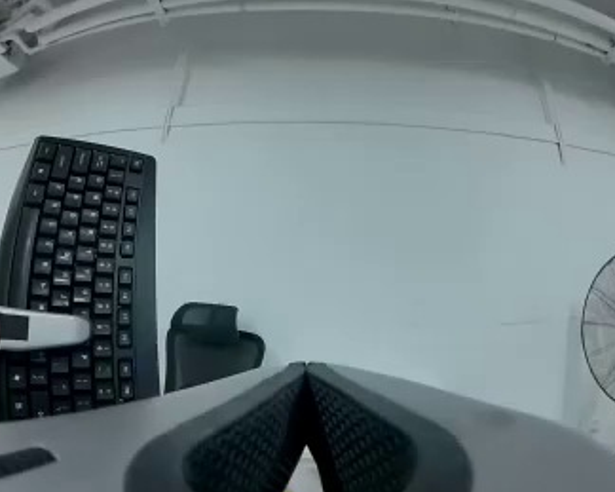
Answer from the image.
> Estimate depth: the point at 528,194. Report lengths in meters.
1.30 m
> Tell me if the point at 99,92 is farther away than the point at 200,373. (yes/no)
yes
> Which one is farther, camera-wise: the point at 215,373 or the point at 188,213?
the point at 188,213
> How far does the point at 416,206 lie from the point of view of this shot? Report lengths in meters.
1.32 m
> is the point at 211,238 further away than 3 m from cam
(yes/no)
no
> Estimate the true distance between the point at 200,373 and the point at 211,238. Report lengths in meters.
0.62 m
